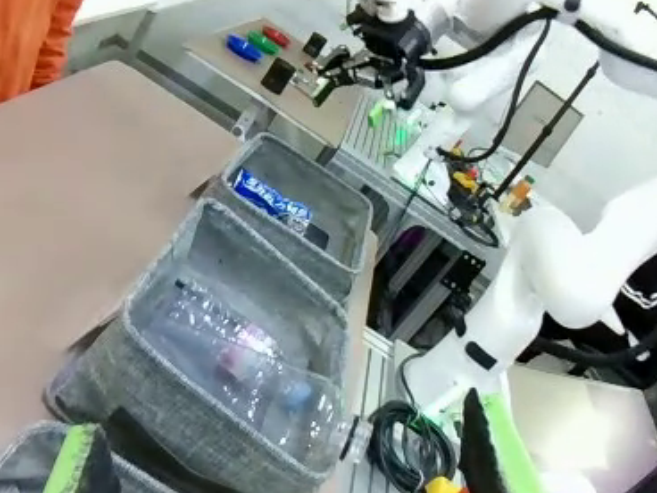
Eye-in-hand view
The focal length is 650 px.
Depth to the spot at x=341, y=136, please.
2.040 metres.
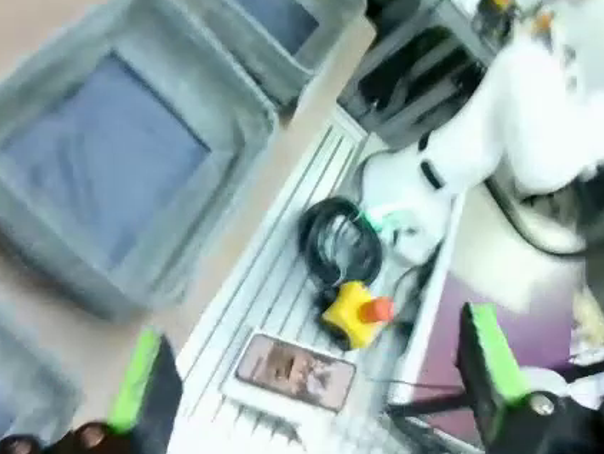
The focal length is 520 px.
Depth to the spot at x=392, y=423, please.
0.810 metres.
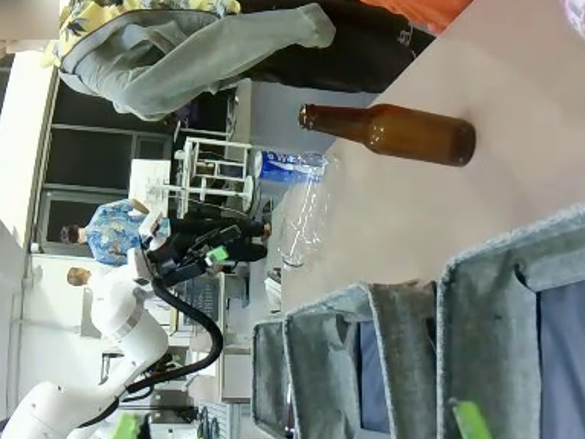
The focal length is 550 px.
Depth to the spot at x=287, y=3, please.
1.305 metres.
